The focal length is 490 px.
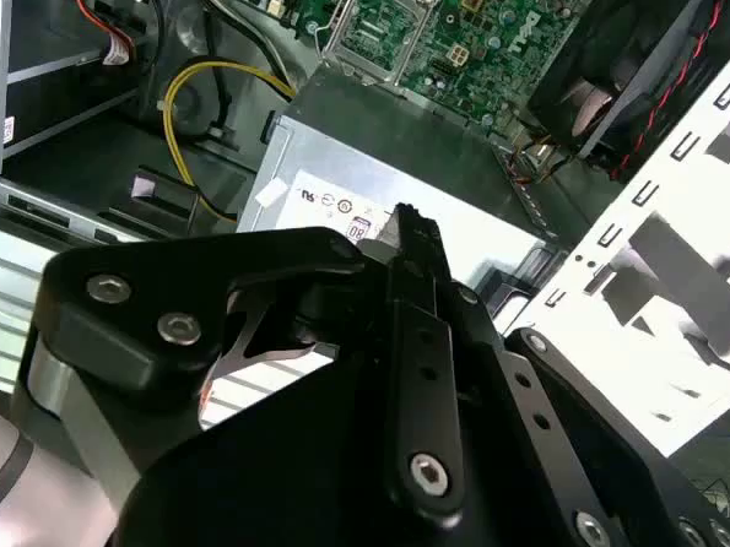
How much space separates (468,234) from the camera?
0.738 feet

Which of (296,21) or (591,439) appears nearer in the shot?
(591,439)

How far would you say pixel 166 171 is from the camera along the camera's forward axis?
32.4 centimetres

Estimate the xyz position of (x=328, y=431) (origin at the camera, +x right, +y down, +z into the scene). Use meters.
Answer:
(-0.006, 0.024, 0.075)

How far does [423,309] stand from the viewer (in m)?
0.105

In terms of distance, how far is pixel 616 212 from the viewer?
0.655ft

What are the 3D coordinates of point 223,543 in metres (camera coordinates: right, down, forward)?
(-0.016, 0.030, 0.054)

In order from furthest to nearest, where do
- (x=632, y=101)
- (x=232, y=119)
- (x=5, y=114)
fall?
(x=232, y=119) > (x=5, y=114) > (x=632, y=101)

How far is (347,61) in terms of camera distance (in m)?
0.291

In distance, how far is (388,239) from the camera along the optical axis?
15.3cm

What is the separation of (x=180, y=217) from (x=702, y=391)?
522mm

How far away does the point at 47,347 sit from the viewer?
0.075m

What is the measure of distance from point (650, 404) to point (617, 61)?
41.5cm

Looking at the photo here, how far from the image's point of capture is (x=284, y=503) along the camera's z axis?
0.200 ft

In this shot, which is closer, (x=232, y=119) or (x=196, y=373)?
(x=196, y=373)

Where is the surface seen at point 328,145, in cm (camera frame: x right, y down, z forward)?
(-1.6, -5.5, 20.6)

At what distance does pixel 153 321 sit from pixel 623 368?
1.640 ft

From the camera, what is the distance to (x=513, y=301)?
9.07 inches

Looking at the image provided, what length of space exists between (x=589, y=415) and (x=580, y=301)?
365 mm

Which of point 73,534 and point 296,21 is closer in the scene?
point 296,21

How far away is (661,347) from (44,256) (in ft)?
1.633

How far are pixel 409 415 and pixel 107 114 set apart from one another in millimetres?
351

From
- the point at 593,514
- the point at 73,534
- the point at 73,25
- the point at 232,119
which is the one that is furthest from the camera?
the point at 73,534
